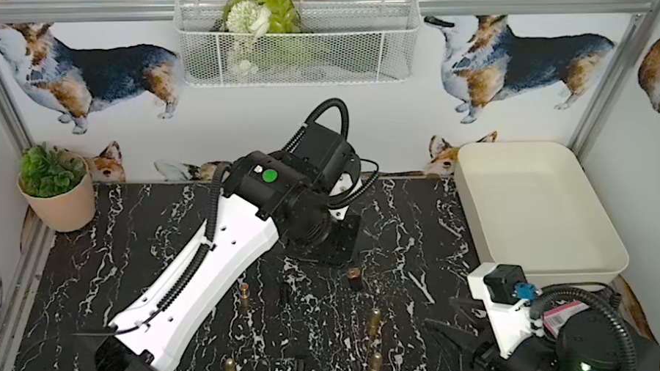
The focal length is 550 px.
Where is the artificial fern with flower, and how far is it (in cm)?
(265, 8), 83.2 cm
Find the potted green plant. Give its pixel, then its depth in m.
(56, 181), 1.055 m
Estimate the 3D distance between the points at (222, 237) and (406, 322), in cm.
58.0
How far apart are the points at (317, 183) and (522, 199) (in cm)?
65.8
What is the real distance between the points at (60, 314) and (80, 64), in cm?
47.4
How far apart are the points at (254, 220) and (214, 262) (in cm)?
5.6
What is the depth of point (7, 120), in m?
1.092
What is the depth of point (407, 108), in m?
1.137
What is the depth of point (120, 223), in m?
1.172
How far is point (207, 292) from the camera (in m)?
0.522
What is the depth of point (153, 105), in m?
1.123
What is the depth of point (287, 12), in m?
0.846
